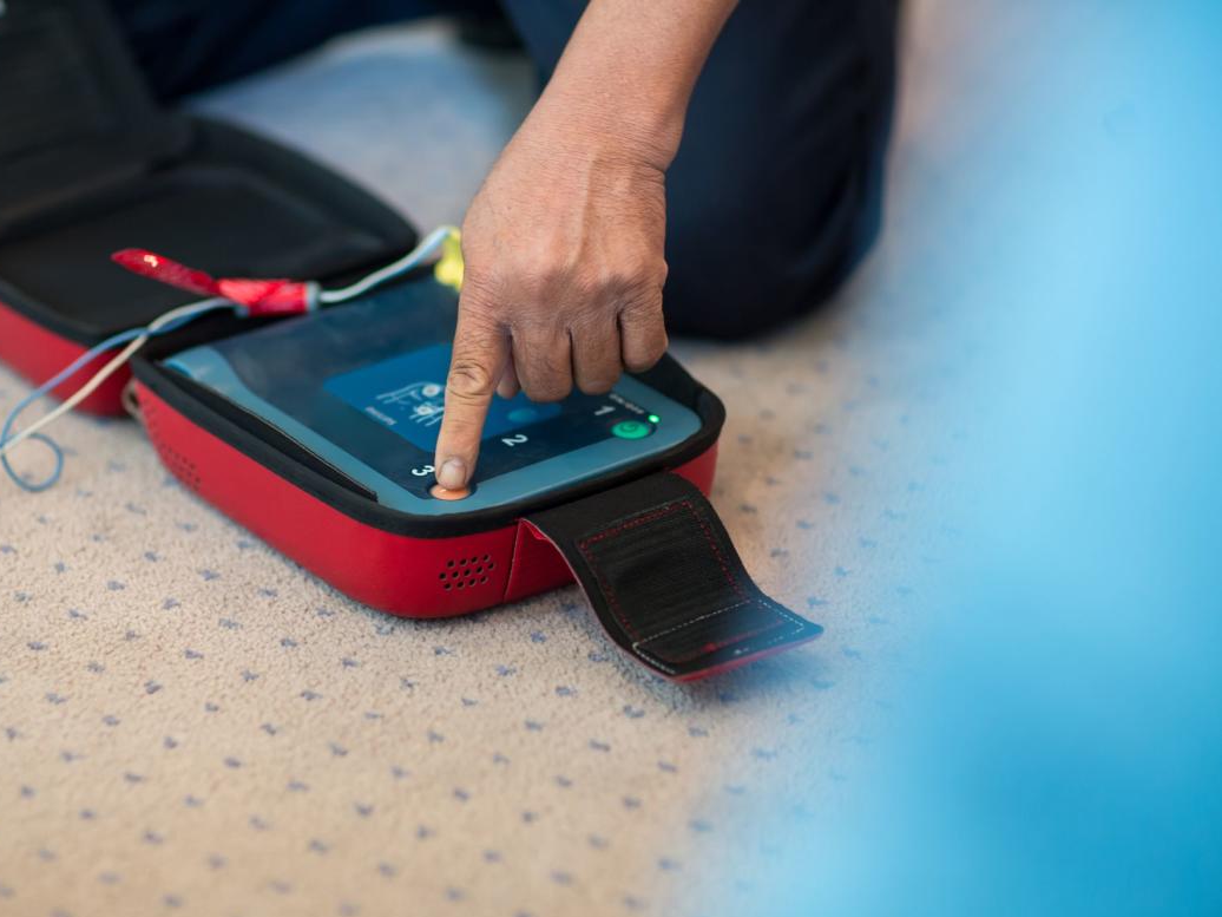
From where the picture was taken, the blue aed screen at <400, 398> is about 87 cm away.
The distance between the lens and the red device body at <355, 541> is 80 cm.
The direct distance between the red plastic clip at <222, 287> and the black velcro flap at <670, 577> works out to 23 cm.
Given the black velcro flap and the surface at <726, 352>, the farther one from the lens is the surface at <726, 352>.
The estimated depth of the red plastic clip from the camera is 91 cm.
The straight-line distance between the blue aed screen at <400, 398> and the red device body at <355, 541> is 9 cm.
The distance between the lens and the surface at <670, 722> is 78 cm.
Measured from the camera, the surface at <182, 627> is 82 cm away.
